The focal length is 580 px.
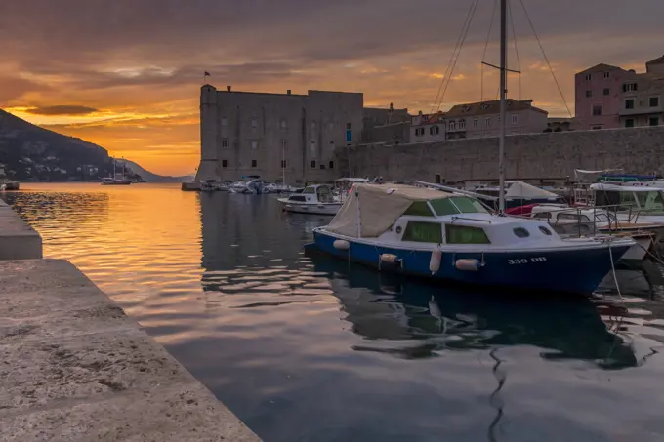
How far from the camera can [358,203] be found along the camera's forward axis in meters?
16.8

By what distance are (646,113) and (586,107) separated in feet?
24.1

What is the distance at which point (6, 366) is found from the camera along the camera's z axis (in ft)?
16.1

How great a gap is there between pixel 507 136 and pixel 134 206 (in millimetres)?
41078

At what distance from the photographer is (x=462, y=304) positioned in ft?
40.4

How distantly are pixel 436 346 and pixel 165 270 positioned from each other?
968 centimetres

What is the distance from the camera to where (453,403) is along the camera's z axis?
22.6 ft

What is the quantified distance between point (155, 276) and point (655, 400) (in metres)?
12.1

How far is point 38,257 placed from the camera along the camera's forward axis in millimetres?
12211

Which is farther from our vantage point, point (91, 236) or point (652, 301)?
point (91, 236)

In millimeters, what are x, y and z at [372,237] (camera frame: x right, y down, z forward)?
(1119, 458, 16078)

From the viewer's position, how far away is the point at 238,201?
6034 centimetres

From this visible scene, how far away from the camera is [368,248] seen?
15.9m

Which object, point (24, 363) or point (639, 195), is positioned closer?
point (24, 363)

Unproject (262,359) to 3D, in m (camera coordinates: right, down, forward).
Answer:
(-1.02, 2.02, 8.48)

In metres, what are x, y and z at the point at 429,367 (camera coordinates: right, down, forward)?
(1.37, 2.07, 8.21)

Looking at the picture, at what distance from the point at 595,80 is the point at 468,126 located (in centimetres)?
1651

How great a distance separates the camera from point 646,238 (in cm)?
1744

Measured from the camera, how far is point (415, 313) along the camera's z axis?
1162 centimetres

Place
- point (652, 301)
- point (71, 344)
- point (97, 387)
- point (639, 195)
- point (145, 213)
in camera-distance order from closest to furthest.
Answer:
1. point (97, 387)
2. point (71, 344)
3. point (652, 301)
4. point (639, 195)
5. point (145, 213)

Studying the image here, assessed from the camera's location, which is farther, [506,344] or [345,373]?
[506,344]

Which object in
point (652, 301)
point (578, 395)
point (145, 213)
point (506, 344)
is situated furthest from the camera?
point (145, 213)

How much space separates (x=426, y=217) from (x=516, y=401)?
7818 mm
